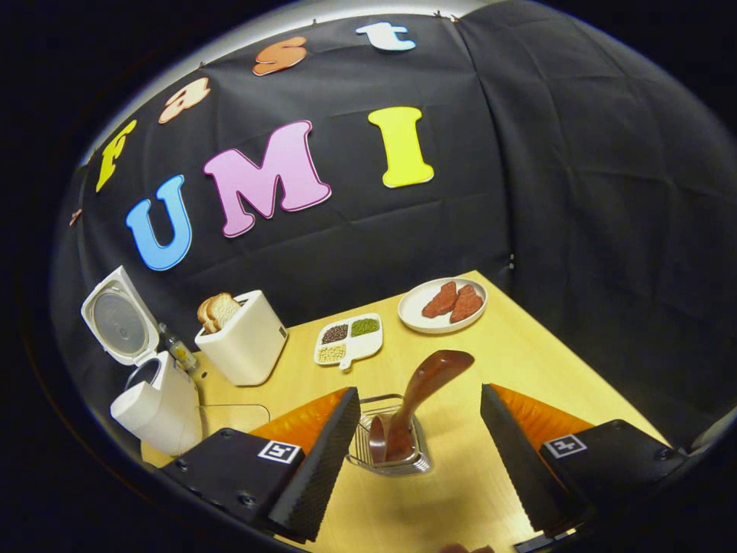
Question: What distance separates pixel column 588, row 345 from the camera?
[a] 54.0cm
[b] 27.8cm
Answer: [a]

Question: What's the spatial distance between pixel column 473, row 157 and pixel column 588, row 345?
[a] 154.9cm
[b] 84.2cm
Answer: [b]

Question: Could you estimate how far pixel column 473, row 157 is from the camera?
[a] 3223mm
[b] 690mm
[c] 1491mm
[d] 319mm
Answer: [b]

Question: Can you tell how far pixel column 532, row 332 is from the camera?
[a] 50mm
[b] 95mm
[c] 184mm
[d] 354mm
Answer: [d]

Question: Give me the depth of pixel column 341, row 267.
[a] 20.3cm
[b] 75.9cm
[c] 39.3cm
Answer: [b]

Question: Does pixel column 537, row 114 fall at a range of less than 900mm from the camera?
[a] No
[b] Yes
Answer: [b]

